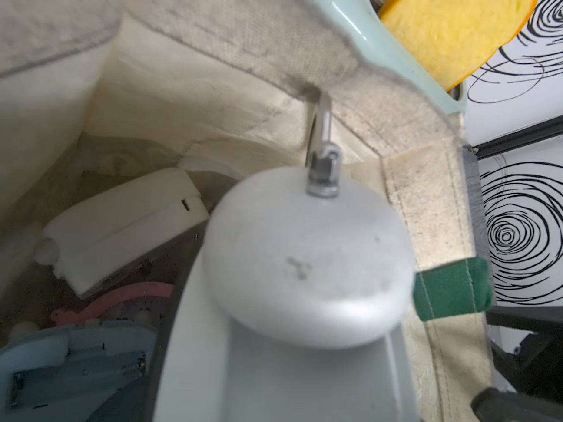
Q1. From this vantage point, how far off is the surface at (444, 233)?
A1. roughly 130 millimetres

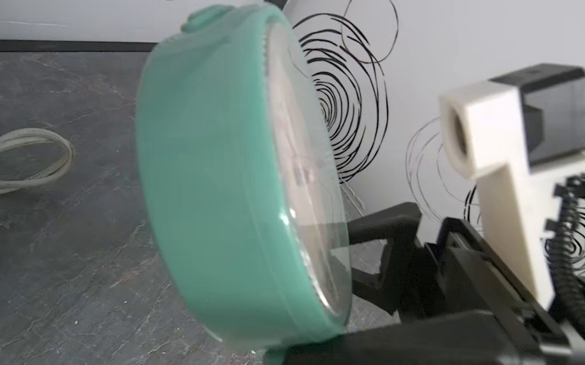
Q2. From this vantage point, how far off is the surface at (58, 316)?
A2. roughly 362 millimetres

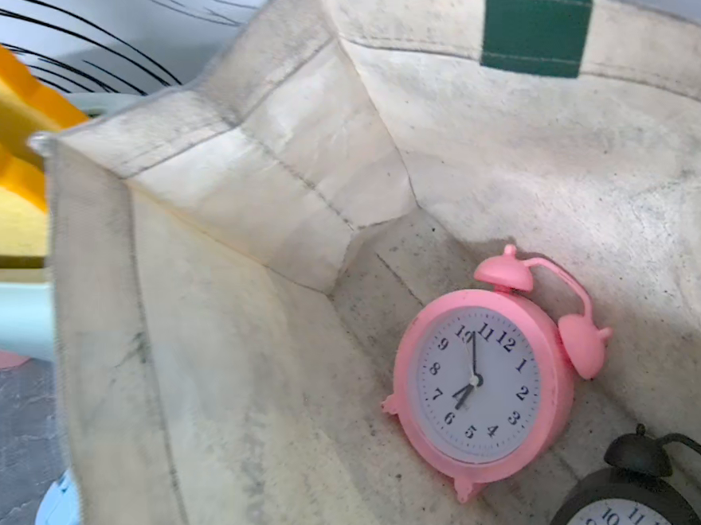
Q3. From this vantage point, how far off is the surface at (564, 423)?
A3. roughly 301 millimetres

